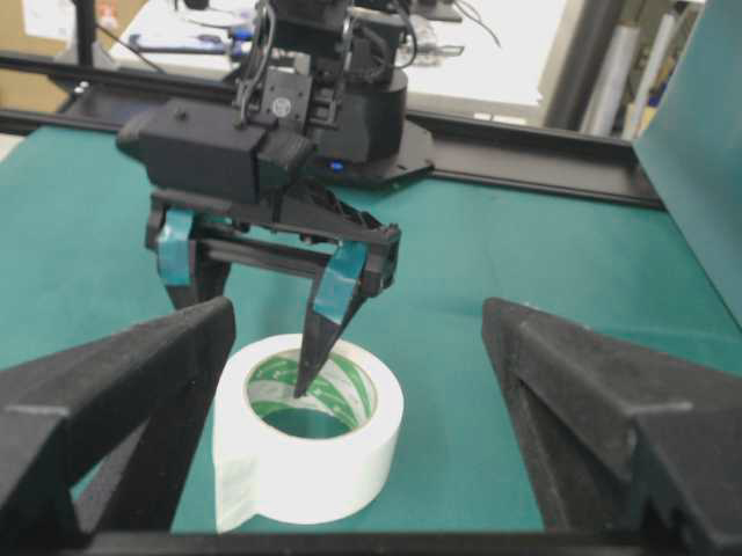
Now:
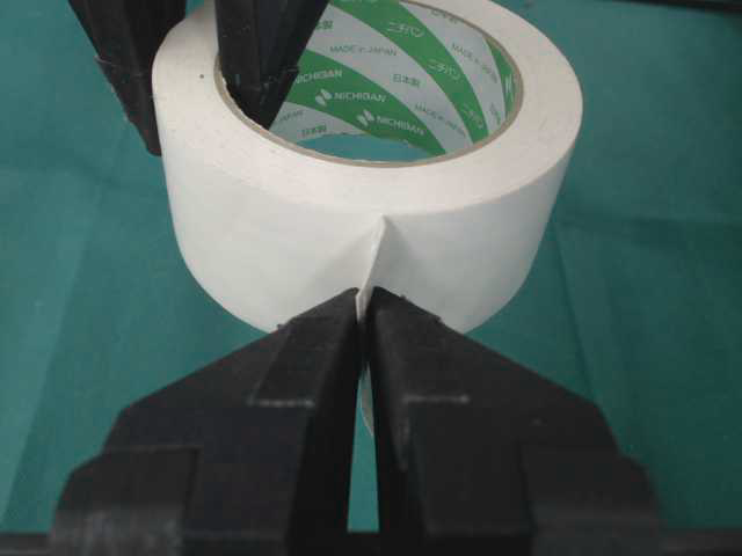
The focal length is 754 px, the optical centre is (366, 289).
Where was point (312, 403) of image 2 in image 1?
on the gripper
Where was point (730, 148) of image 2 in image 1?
[634, 288]
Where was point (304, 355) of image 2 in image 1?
on the gripper
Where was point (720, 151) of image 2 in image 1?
[626, 289]
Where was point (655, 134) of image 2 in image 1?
[580, 276]
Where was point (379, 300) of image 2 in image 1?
moved
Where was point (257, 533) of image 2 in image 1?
on the gripper
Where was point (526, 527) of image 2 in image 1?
on the gripper
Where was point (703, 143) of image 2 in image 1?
[614, 283]
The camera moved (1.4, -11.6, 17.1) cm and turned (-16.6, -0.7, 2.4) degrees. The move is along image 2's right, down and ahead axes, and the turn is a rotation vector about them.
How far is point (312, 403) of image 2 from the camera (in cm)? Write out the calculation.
Same point in image 1: it moves with the camera, so can't triangulate
Estimated depth ≈ 9.0 cm
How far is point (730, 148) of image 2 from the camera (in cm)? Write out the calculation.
Same point in image 1: (634, 288)
Lens distortion: small
With the camera's turn undone = (634, 288) rotated by (16.6, 0.7, -2.4) degrees = (652, 50)
Disparity in y = 50 − 148 = -98 px
Pixels from centre = 50 − 289 = -239 px
Depth = (focal length × move down − pixels from centre × move ahead) ÷ disparity = (754 × (-11.6) − (-239) × 17.1) ÷ (-98) = (-8746.4 − (-4086.9)) ÷ (-98) = -4659.5 ÷ (-98) = 47.5 cm
